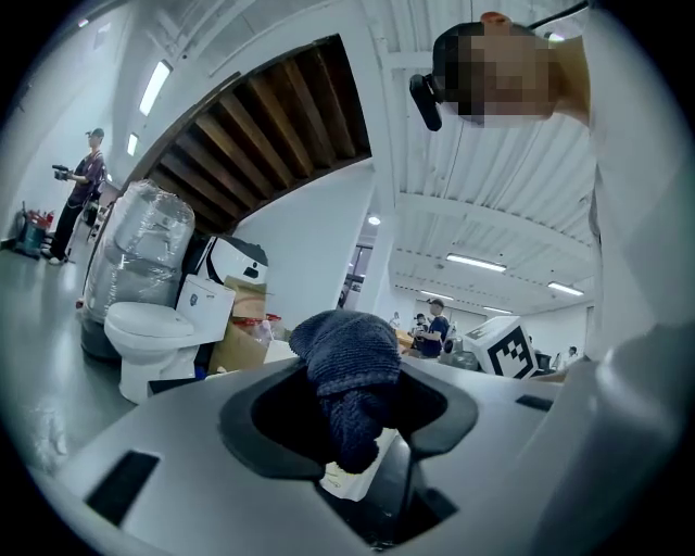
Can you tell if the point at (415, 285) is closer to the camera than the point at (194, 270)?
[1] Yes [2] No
2

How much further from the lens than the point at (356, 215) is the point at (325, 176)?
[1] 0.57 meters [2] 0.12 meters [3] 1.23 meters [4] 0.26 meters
4

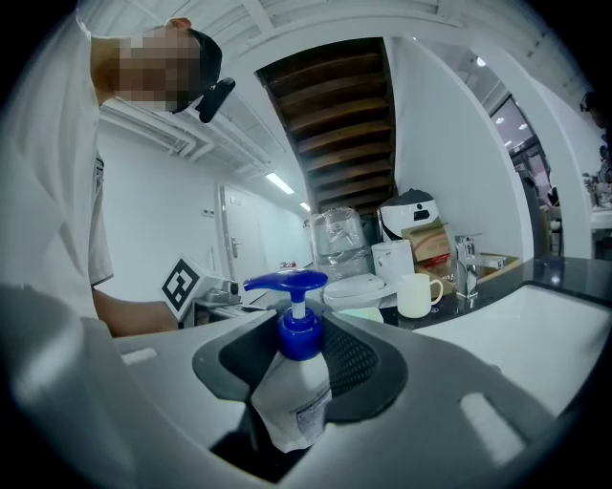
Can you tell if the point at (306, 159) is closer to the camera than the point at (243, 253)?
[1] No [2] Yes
2

